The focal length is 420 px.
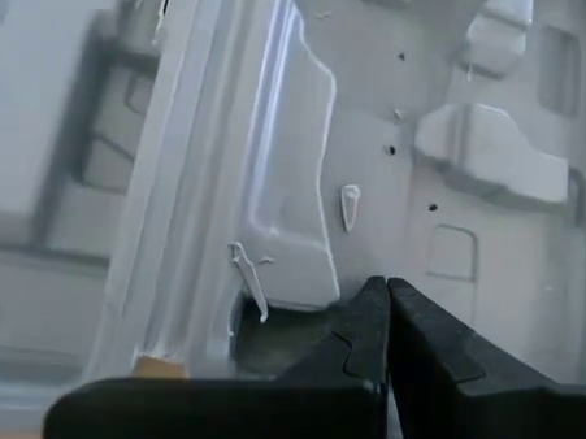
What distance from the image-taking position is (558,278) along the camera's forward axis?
12.1 centimetres

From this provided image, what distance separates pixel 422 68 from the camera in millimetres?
120

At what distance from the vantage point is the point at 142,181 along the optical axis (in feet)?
0.278

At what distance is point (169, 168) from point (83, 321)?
0.038m

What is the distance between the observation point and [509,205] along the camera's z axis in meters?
0.120

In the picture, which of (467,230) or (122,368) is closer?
(122,368)

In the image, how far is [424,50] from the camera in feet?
0.399

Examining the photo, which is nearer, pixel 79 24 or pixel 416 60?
pixel 79 24

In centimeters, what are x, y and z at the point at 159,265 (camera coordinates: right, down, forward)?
(-2.5, 0.9, 8.3)

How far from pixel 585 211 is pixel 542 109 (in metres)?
0.035

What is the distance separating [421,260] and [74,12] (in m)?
0.101

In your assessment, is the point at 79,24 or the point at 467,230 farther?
the point at 467,230

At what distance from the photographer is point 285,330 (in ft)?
0.316

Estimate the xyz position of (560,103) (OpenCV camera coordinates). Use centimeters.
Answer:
(8.8, -3.8, 13.0)

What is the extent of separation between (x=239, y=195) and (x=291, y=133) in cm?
2.1

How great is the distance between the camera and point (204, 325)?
8.4 cm

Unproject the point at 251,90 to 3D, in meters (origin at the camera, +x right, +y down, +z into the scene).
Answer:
(-0.009, -0.028, 0.091)

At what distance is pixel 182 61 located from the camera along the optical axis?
9.0 centimetres

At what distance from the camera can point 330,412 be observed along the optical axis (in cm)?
3.4

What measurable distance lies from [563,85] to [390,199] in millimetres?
77

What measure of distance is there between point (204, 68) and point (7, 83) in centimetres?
3.8
